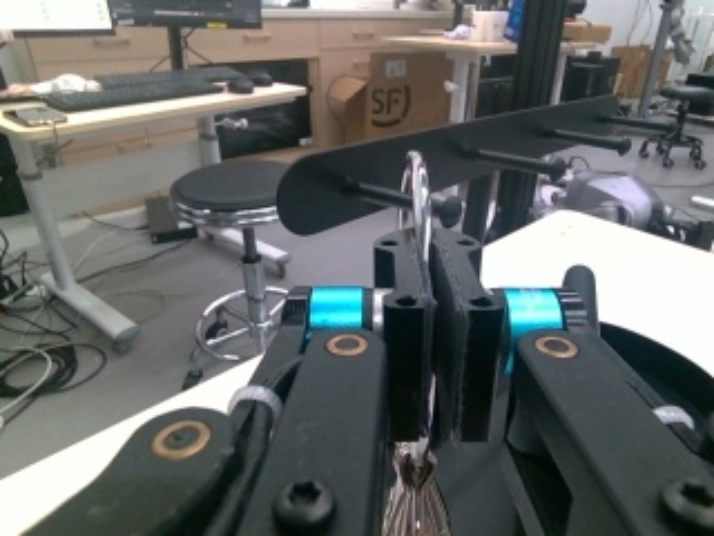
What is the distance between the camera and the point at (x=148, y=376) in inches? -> around 50.2 in
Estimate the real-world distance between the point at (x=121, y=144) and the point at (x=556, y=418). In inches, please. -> around 68.7 in
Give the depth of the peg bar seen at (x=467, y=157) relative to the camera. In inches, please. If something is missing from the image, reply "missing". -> around 7.6 in
